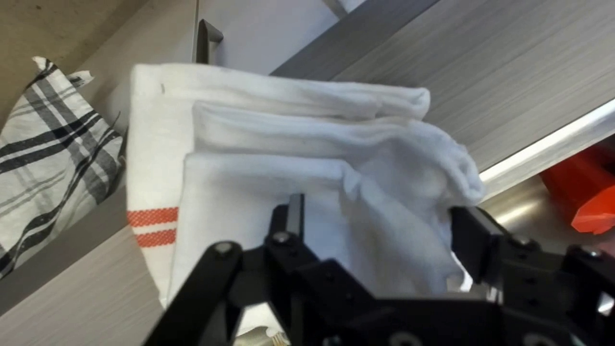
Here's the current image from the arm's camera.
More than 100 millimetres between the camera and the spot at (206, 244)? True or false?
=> True
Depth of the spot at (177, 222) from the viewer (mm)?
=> Around 160 millimetres.
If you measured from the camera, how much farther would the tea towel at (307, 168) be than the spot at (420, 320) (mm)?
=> I'd say 66 millimetres.
